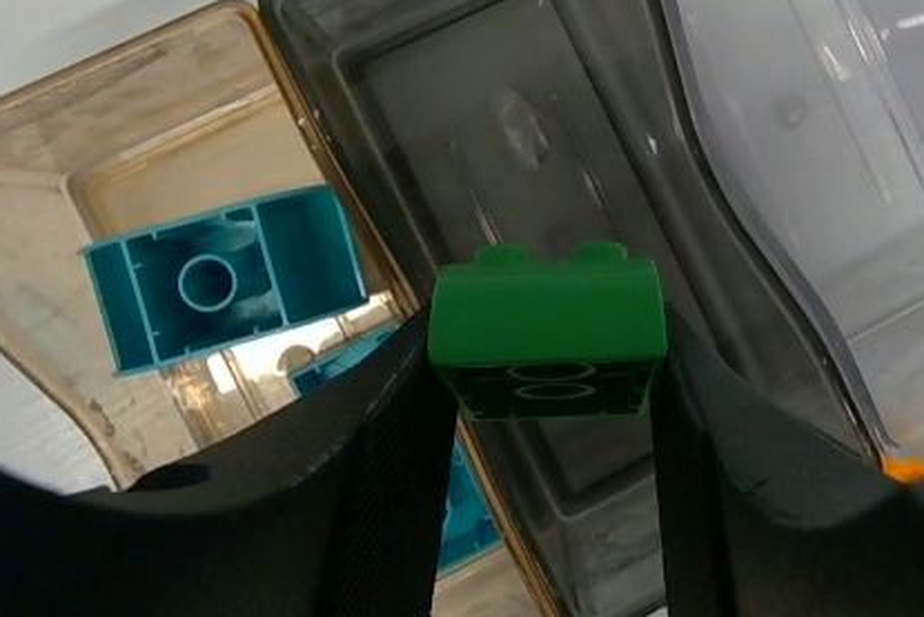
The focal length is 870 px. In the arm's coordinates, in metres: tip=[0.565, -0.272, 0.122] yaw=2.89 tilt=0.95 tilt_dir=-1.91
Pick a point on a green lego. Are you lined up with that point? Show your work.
Green lego: pixel (548, 326)
Spot straight below the gripper: (554, 316)
Gap right in the image ≈ -0.002 m
Gap up in the image ≈ 0.000 m
Image right, in the arm's axes = (cos(yaw), sin(yaw)) = (cos(2.89), sin(2.89)) = (-0.969, 0.249)
Image up, in the arm's axes = (-sin(yaw), cos(yaw)) = (-0.249, -0.969)
Move = gap right × image right + gap up × image up = -0.002 × (-0.969, 0.249) + 0.000 × (-0.249, -0.969) = (0.002, 0.000) m
Target = tip + move = (0.565, -0.272) + (0.002, 0.000) = (0.567, -0.272) m
Length of the move = √(0.002² + 0.000²) = 0.002 m
Lined up (within 0.02 m)? 0.002 < 0.02, so yes
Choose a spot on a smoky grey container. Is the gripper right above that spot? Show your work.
Smoky grey container: pixel (468, 85)
Spot straight below the gripper: (554, 316)
Gap right in the image ≈ -0.019 m
Gap up in the image ≈ 0.060 m
Image right, in the arm's axes = (cos(yaw), sin(yaw)) = (cos(2.89), sin(2.89)) = (-0.969, 0.249)
Image up, in the arm's axes = (-sin(yaw), cos(yaw)) = (-0.249, -0.969)
Move = gap right × image right + gap up × image up = -0.019 × (-0.969, 0.249) + 0.060 × (-0.249, -0.969) = (0.003, -0.063) m
Target = tip + move = (0.565, -0.272) + (0.003, -0.063) = (0.568, -0.335) m
Length of the move = √(0.003² + (-0.063)²) = 0.063 m
Lined up (within 0.02 m)? 0.063 ≥ 0.02, so no
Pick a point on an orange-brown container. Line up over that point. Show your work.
Orange-brown container: pixel (36, 230)
Spot straight below the gripper: (554, 316)
Gap right in the image ≈ -0.123 m
Gap up in the image ≈ 0.016 m
Image right, in the arm's axes = (cos(yaw), sin(yaw)) = (cos(2.89), sin(2.89)) = (-0.969, 0.249)
Image up, in the arm's axes = (-sin(yaw), cos(yaw)) = (-0.249, -0.969)
Move = gap right × image right + gap up × image up = -0.123 × (-0.969, 0.249) + 0.016 × (-0.249, -0.969) = (0.115, -0.046) m
Target = tip + move = (0.565, -0.272) + (0.115, -0.046) = (0.680, -0.318) m
Length of the move = √(0.115² + (-0.046)²) = 0.124 m
Lined up before the move (within 0.02 m)? 0.124 ≥ 0.02, so no
